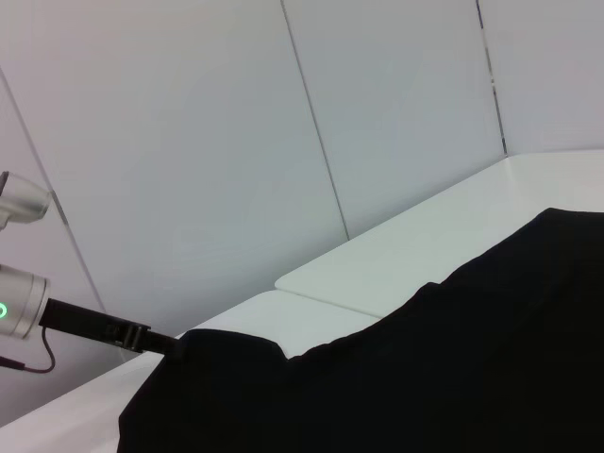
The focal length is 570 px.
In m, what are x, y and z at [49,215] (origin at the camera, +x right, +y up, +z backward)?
(-0.323, 0.016, -0.721)

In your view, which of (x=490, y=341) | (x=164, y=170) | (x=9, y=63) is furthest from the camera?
(x=164, y=170)

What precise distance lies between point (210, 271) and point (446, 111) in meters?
0.509

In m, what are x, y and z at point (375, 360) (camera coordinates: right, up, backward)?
(0.062, -0.122, -0.530)

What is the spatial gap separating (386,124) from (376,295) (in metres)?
0.381

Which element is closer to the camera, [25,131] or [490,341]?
[490,341]

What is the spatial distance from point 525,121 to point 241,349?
0.718 m

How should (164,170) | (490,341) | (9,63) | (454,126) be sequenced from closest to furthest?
(490,341) → (9,63) → (164,170) → (454,126)

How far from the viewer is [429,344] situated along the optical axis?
0.531 metres

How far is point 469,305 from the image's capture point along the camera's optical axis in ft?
1.906

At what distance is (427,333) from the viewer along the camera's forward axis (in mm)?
552

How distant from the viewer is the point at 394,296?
0.664 m

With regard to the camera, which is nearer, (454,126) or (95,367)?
(95,367)

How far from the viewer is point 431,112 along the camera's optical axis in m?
1.006

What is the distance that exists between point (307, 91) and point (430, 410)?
56.7cm

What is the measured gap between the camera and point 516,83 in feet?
3.375

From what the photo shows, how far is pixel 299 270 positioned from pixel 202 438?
0.393 meters

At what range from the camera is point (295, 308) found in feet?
2.368

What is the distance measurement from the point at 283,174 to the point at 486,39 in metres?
0.467

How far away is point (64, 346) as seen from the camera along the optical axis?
0.750 m

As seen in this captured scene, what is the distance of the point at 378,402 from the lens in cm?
46.6

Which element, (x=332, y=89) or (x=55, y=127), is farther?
(x=332, y=89)

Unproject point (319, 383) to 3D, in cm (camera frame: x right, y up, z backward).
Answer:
(1.0, -14.0, -51.6)
